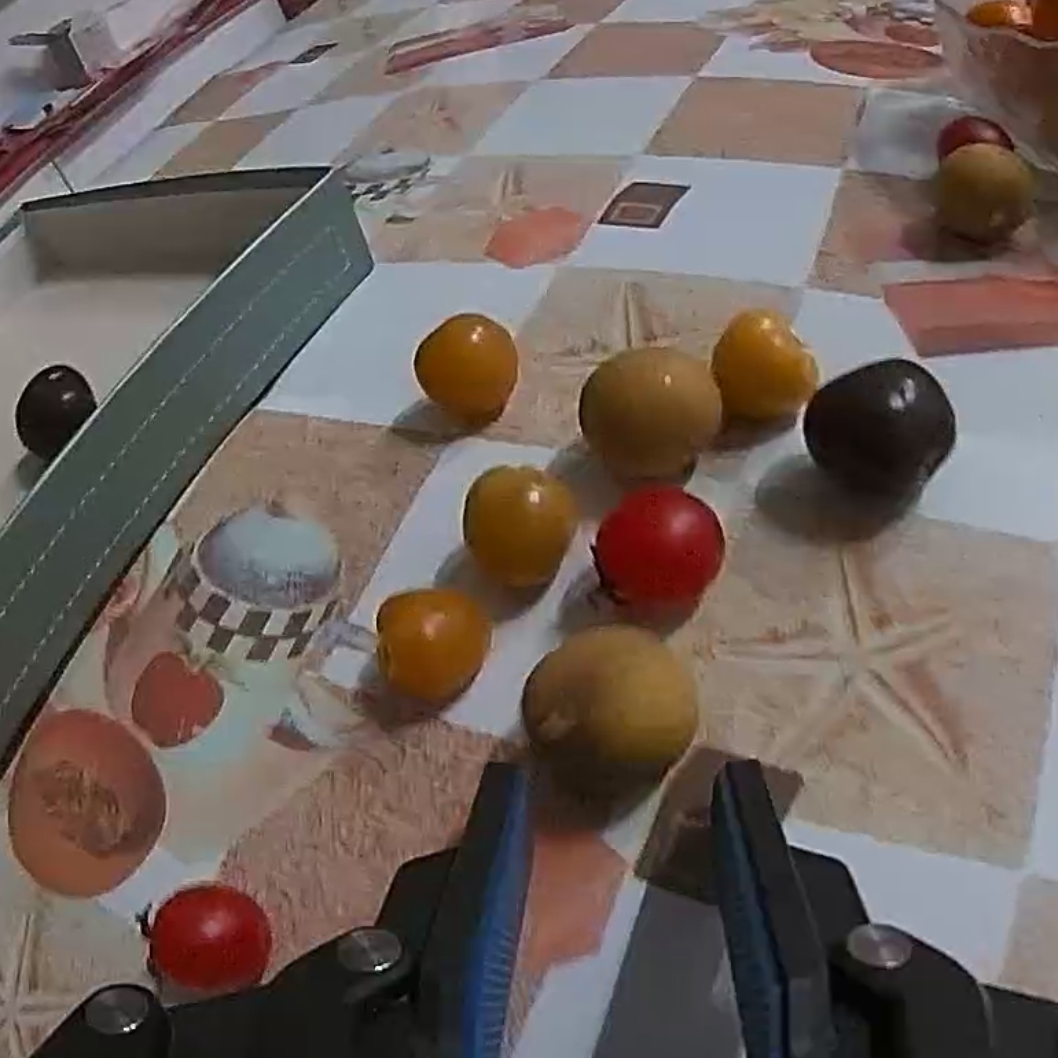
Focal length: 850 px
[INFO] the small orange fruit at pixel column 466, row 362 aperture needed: 2 cm
